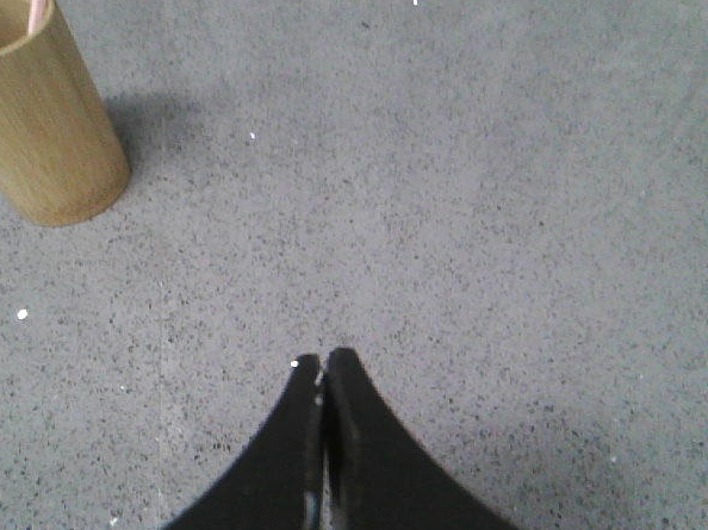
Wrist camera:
Query: Along the tool's pointing axis, how far past the tip is the bamboo cylinder?
Result: 20.2 centimetres
Query: Is the bamboo cylinder higher or lower than the gripper's aim point in the wrist camera, and by what distance?
Result: up by 3.0 centimetres
Query: lateral delta fingertips to the bamboo cylinder
Result: left by 15.4 centimetres
